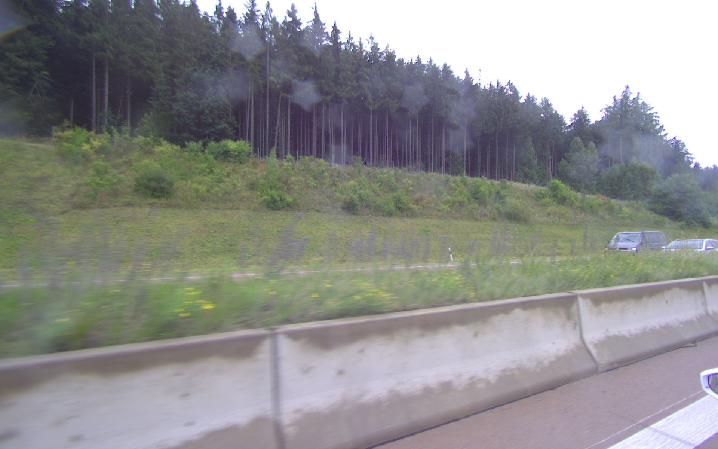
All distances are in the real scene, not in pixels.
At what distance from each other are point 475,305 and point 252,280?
208cm

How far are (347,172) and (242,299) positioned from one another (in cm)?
4541

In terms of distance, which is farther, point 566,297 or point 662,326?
point 662,326

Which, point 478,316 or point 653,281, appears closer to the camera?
point 478,316

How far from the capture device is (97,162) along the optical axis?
28539mm

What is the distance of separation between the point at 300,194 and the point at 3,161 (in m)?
23.1

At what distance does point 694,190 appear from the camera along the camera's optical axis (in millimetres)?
76113

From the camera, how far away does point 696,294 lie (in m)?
5.88

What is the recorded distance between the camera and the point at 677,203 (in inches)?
3001

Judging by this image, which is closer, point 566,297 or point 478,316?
point 478,316

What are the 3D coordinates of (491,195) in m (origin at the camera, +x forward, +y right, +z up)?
(50.60, 17.81, 4.23)

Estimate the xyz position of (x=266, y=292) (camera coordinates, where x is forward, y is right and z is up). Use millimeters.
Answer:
(2673, -688, -457)

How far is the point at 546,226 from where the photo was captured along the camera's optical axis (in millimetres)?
49167

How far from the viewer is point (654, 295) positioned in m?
5.17

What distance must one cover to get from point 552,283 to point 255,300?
3.52 m

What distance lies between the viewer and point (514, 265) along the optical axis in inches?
233

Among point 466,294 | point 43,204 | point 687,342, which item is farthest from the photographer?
point 43,204

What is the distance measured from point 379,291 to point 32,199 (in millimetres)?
30558

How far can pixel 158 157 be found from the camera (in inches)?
1292

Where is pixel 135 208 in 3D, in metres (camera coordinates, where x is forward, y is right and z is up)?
(26.61, -16.37, 1.28)

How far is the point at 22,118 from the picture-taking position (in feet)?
122

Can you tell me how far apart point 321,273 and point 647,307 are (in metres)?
4.45

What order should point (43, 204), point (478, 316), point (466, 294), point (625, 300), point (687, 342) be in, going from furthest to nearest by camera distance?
point (43, 204)
point (687, 342)
point (625, 300)
point (466, 294)
point (478, 316)
